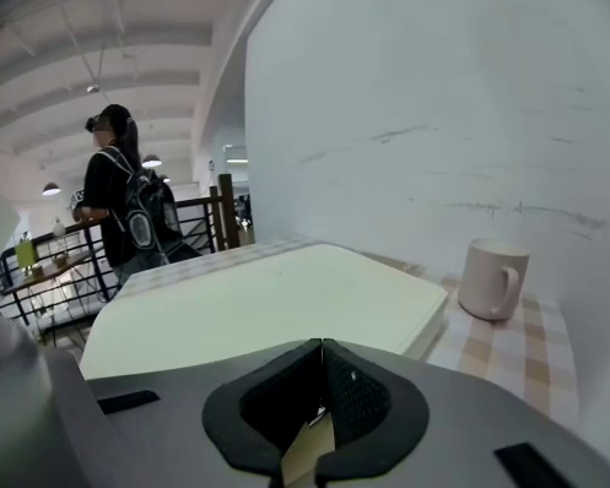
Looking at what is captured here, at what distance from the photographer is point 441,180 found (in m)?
0.28

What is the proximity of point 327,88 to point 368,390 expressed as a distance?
66.4 cm

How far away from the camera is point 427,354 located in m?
0.15

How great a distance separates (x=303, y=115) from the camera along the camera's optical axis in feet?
1.90

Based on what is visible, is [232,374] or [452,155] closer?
[232,374]

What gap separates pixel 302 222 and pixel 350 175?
293 millimetres

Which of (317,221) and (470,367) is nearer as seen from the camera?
(470,367)

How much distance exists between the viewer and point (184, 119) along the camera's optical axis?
12.161 feet

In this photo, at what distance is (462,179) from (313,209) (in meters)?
0.46

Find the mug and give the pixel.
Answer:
(492, 280)

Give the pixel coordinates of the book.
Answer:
(264, 305)

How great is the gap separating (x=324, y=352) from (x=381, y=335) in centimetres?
5.9

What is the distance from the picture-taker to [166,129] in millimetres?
3750

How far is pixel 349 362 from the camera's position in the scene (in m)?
0.08

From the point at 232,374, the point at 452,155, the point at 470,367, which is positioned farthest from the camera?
the point at 452,155

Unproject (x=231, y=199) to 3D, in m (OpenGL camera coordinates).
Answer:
(-0.901, 0.549, -2.182)

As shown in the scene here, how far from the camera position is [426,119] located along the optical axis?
276mm

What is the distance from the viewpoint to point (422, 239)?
1.113ft

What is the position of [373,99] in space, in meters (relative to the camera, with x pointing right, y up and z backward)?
(0.155, 0.341, -0.357)

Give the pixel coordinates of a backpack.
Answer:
[154,205]
